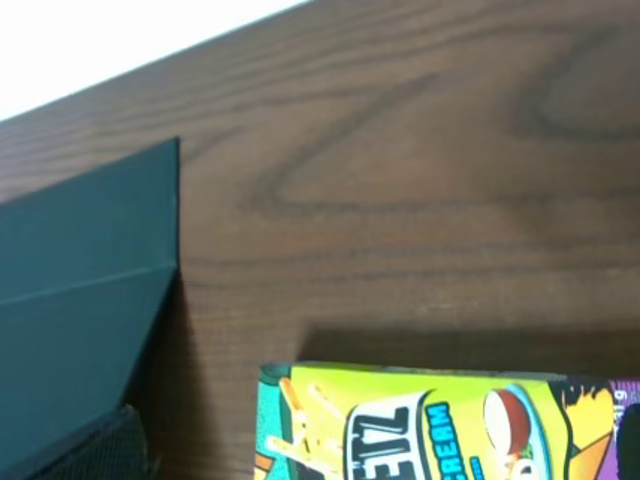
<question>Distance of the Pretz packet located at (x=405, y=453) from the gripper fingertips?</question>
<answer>I'd put it at 7.9cm.</answer>
